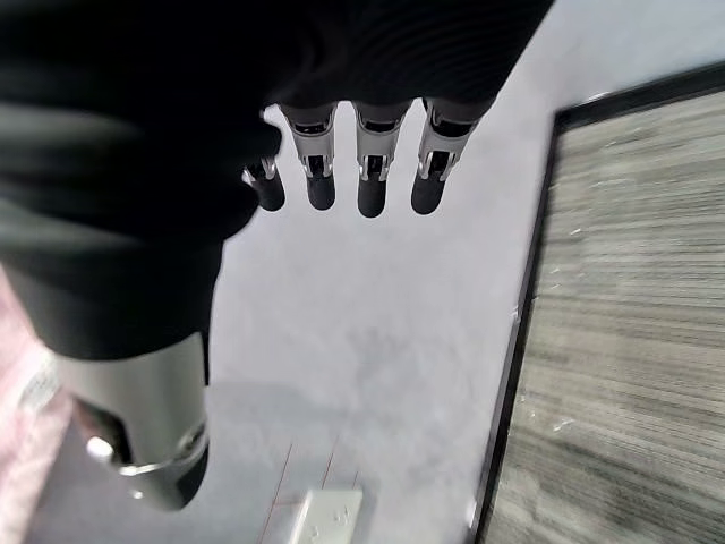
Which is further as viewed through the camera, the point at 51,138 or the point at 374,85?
the point at 374,85

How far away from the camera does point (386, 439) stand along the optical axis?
482 mm

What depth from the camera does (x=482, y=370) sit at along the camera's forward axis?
59.1 centimetres

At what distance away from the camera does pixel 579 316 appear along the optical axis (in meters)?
0.594

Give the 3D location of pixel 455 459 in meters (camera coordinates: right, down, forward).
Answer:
(0.175, 0.269, 0.569)

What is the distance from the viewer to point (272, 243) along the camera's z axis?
0.371 meters

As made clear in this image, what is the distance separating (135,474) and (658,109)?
0.815 metres

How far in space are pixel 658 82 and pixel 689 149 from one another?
0.367 feet

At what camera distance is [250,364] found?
0.365 metres

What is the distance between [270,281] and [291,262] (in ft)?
0.106

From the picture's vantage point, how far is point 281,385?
0.388m

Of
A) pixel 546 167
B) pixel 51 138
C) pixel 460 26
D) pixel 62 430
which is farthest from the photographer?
pixel 546 167

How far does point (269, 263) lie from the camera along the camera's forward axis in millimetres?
370

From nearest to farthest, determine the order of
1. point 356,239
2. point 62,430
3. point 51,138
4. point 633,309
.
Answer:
point 51,138
point 62,430
point 356,239
point 633,309

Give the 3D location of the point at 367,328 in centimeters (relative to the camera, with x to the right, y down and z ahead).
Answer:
(2.8, 4.9, 45.1)

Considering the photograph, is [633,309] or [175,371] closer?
[175,371]

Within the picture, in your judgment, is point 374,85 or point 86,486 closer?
point 374,85

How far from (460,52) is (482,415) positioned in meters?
0.619

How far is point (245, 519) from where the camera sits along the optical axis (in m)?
0.376

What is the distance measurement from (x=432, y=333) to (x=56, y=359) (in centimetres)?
48.7

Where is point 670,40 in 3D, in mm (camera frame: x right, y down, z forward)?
(443, -340, 479)

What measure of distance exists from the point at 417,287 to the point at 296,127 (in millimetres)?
386

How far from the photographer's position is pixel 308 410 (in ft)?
1.346
